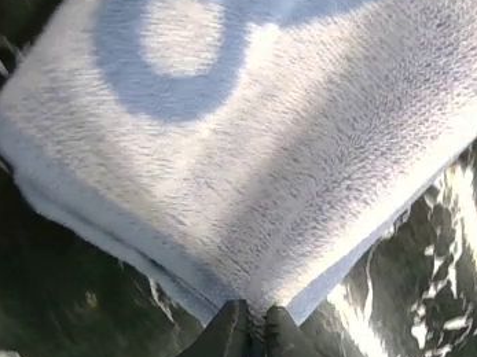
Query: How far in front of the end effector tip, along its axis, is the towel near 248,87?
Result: 0.043 metres.
